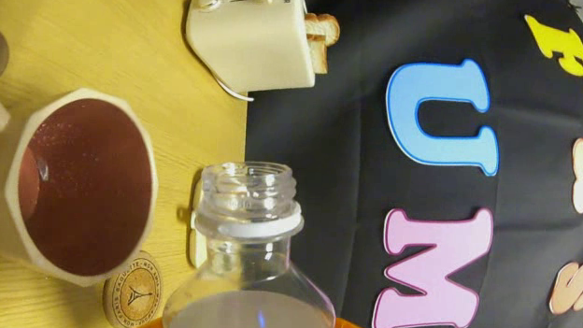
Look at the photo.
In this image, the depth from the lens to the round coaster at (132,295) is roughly 0.225 m.
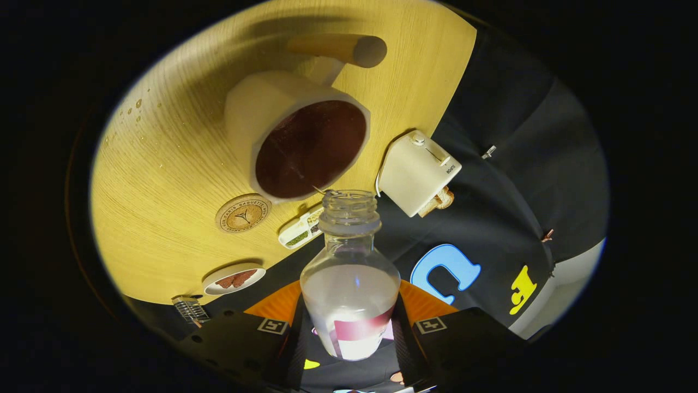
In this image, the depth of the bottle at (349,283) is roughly 0.083 m.
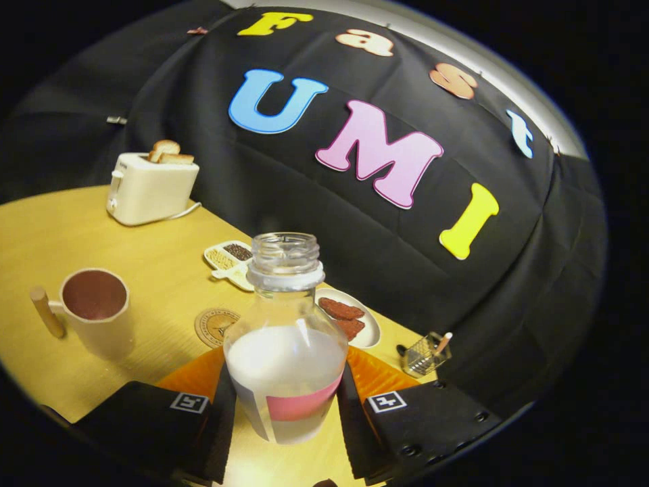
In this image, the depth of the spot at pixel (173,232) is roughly 0.450 m.
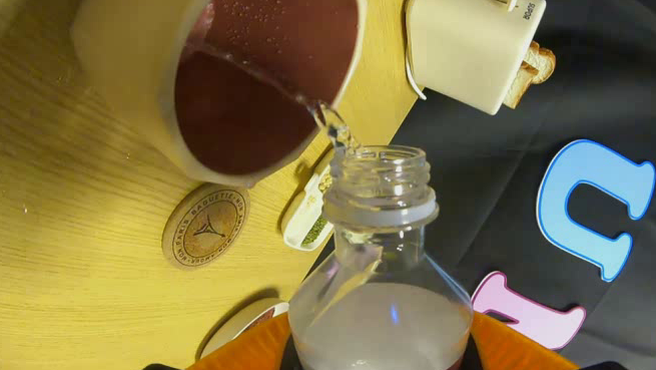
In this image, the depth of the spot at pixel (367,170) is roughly 0.086 m.
